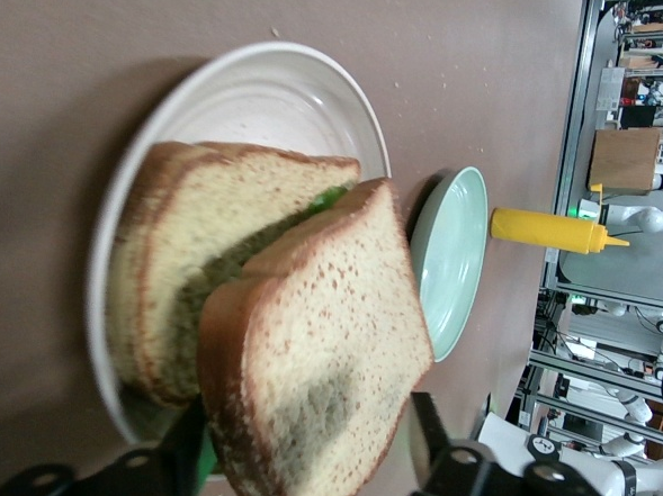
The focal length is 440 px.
Which is nearest the camera out of pixel (356, 402) and pixel (53, 200)?
=> Pixel (53, 200)
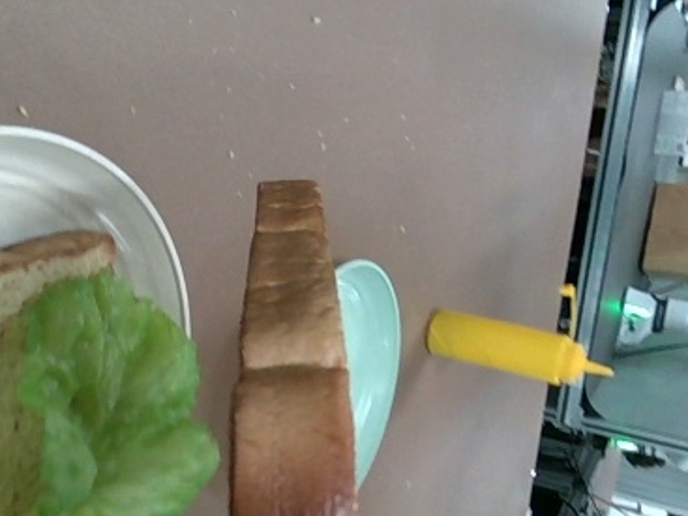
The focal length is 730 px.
Which is nearest the camera out of pixel (340, 396) and pixel (370, 164)?
=> Pixel (340, 396)
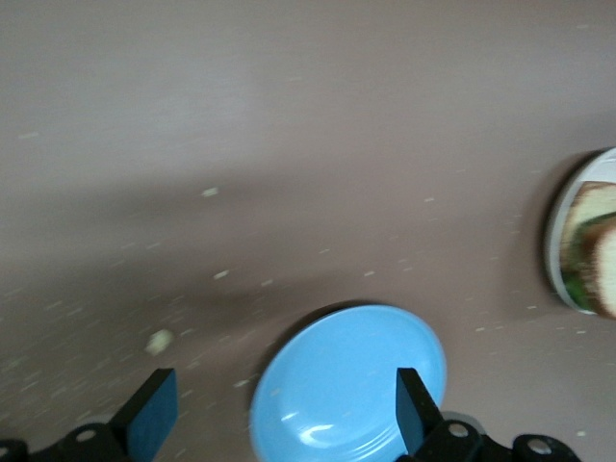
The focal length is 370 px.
Which is nearest the camera out of pixel (273, 439) and pixel (36, 283)?
=> Pixel (36, 283)
